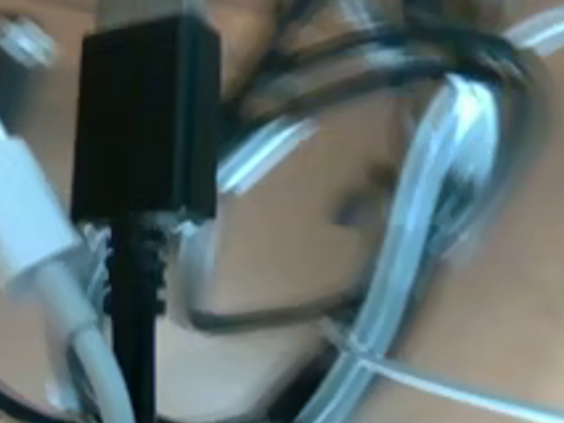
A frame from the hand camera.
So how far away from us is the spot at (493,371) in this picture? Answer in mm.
774
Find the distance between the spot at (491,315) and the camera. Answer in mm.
704
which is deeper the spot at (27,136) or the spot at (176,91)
spot at (27,136)
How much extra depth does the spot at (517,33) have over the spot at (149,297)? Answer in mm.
444
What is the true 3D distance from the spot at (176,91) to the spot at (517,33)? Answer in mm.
478
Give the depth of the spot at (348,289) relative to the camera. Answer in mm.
474
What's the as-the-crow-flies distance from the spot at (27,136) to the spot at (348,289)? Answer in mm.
265
